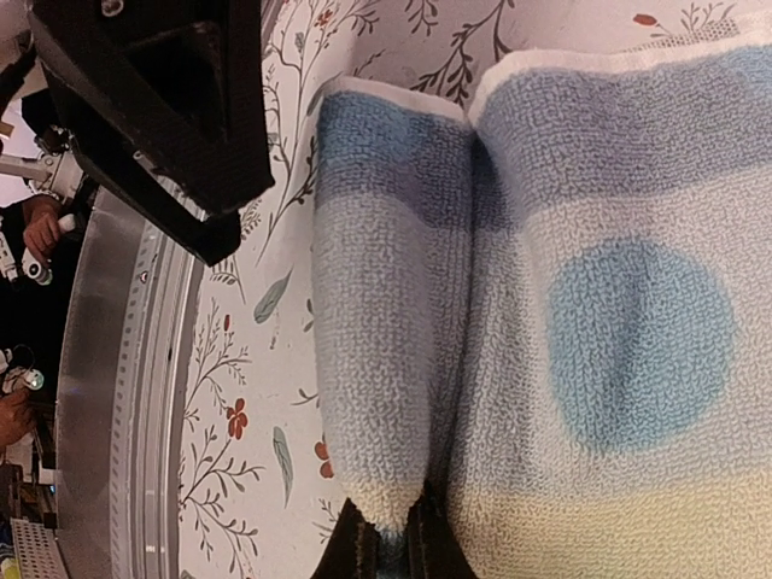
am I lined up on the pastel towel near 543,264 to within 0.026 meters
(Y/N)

N

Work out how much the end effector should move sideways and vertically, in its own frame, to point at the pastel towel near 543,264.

It's 3.3 centimeters to the right and 5.5 centimeters up.

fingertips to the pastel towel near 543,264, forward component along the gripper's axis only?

1.8 centimeters ahead.

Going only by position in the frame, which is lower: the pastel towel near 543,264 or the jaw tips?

In the frame, the jaw tips appear lower than the pastel towel near 543,264.

